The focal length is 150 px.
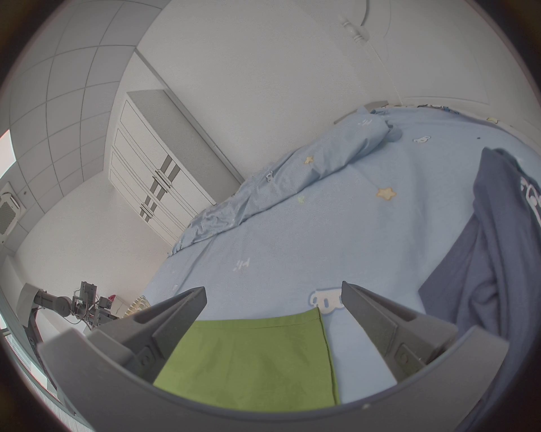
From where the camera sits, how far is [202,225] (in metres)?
0.787

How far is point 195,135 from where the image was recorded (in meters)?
1.373

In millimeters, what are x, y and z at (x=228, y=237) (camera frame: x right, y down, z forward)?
(-156, 81, 532)

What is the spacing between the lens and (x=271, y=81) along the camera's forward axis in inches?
39.73

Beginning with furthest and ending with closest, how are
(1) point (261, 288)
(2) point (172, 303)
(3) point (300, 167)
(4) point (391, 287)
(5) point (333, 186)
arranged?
1. (3) point (300, 167)
2. (5) point (333, 186)
3. (1) point (261, 288)
4. (4) point (391, 287)
5. (2) point (172, 303)

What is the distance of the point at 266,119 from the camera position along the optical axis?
1.232 meters

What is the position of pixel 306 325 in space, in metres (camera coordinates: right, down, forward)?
(0.043, 0.126, 0.142)

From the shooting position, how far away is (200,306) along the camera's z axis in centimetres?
8.0

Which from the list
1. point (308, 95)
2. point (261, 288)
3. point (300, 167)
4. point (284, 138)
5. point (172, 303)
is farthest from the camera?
point (284, 138)

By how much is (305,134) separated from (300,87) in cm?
43.2

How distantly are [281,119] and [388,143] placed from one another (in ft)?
3.785

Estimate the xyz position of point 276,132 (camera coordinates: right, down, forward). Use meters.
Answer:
(0.066, -0.805, 1.291)

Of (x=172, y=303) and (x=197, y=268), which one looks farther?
(x=197, y=268)

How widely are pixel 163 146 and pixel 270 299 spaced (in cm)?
147.5

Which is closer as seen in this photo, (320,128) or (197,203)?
(320,128)

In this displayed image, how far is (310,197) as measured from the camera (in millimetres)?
379

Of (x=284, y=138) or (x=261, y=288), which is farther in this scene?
(x=284, y=138)

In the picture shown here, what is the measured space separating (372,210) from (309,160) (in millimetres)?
280

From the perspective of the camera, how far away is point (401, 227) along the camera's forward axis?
6.11 inches

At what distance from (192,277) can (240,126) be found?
1.420m

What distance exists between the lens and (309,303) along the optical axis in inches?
6.64

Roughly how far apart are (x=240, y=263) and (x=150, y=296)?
0.772 meters

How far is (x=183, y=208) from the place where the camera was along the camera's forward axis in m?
1.473
